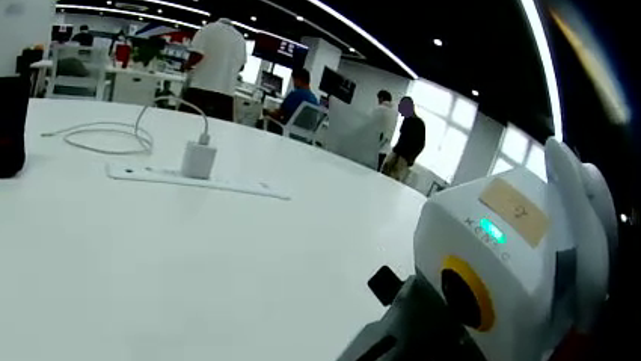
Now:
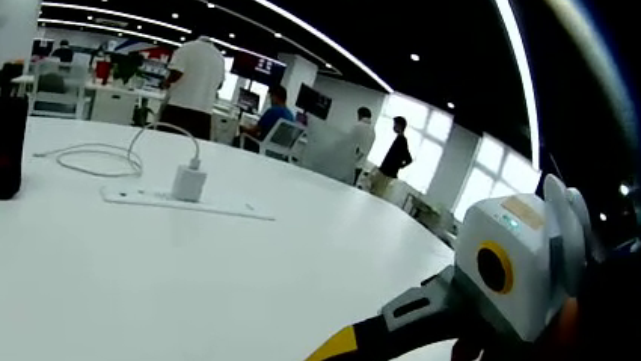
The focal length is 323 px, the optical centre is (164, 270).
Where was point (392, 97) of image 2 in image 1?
[417, 83]
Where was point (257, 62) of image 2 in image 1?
[279, 45]
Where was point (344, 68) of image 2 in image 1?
[368, 53]
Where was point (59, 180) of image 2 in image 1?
[65, 158]
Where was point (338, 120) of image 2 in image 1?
[361, 104]
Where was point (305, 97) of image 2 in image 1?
[328, 80]
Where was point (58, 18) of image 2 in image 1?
[77, 4]
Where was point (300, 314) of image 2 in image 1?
[309, 296]
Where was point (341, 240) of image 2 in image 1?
[359, 222]
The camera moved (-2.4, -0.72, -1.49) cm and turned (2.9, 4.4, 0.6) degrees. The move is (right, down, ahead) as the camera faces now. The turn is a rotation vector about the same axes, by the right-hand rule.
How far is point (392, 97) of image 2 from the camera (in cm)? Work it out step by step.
Same point in image 1: (417, 83)
Lens distortion: too large to triangulate
Estimated depth ≈ 458.0 cm
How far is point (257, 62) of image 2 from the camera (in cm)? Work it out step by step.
Same point in image 1: (279, 45)
Lens distortion: too large to triangulate
Estimated depth ≈ 347.6 cm
